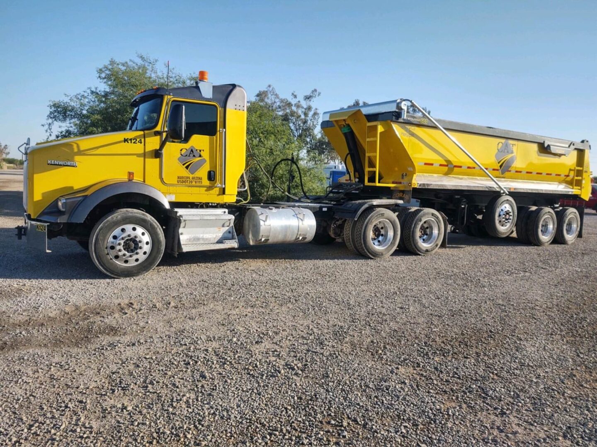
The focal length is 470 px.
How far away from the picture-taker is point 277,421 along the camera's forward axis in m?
3.10

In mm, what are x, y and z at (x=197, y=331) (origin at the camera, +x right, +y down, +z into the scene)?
(-1028, 1104, 4754)

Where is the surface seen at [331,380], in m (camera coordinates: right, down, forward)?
(0.26, 1.25, 3.71)

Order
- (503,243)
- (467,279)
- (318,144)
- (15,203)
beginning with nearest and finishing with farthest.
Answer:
(467,279), (503,243), (15,203), (318,144)

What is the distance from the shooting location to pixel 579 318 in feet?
18.6

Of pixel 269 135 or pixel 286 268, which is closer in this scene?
pixel 286 268

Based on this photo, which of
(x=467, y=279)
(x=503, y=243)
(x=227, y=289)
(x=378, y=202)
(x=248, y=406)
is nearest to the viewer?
(x=248, y=406)

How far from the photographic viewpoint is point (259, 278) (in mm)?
7250

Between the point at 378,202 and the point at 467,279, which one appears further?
the point at 378,202

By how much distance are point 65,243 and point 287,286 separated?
5905 millimetres

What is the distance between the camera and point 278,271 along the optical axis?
7.82 m

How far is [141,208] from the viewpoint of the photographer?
7.75 m

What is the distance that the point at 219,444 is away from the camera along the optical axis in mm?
2824

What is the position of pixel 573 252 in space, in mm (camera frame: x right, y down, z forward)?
(6643, 707, 11289)

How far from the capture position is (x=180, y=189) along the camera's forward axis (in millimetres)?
7723

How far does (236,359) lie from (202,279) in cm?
315

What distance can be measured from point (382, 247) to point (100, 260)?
530 cm

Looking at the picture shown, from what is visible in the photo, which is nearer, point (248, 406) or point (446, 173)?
point (248, 406)

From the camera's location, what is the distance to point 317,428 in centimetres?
303

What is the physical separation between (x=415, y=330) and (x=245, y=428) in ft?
8.40

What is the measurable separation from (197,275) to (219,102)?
2911mm

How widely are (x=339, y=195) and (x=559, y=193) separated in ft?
22.5

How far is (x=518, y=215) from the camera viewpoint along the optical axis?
496 inches
